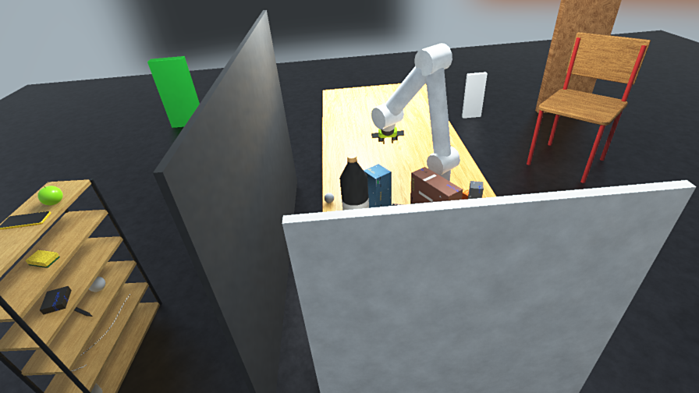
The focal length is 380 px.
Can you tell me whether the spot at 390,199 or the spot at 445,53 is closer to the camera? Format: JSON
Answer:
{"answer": "spot at 445,53"}
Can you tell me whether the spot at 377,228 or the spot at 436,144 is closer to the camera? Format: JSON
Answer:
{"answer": "spot at 377,228"}
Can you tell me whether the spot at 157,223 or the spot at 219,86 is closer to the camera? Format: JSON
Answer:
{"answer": "spot at 219,86"}
